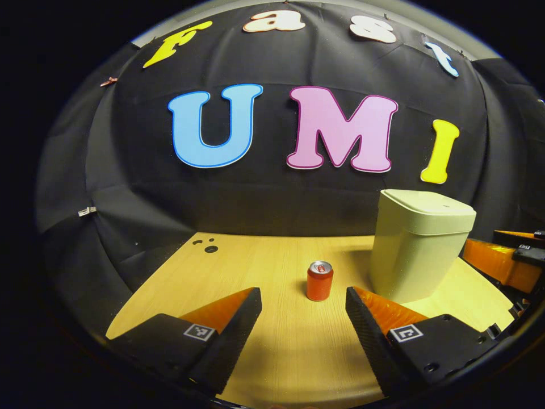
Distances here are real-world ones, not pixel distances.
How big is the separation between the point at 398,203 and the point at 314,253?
395 mm

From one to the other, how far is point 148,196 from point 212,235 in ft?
1.17

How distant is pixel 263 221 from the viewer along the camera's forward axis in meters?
0.70

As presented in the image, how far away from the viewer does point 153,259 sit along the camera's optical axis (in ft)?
2.28

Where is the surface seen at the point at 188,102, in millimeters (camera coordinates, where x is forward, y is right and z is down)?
(498, -311, -401)

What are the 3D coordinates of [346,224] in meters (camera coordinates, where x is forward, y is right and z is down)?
(0.669, 0.290, 0.088)

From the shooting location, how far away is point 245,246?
2.215ft

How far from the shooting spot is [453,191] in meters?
0.49

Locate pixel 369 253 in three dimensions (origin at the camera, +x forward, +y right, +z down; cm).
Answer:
(57.5, 35.2, 20.3)

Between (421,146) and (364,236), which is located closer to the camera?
(421,146)

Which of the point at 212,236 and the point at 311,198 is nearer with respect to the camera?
the point at 311,198

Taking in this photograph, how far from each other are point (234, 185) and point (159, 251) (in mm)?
524

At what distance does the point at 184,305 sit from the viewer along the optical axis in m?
0.37

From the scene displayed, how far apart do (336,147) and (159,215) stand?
775 mm

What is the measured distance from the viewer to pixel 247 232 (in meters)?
0.74

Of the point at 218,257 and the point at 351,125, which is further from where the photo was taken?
the point at 218,257

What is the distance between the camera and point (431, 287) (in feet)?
0.94

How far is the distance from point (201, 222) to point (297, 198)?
0.43m

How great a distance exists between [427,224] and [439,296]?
37.2 cm

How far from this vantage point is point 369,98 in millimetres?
434

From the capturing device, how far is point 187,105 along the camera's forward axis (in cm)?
50.2
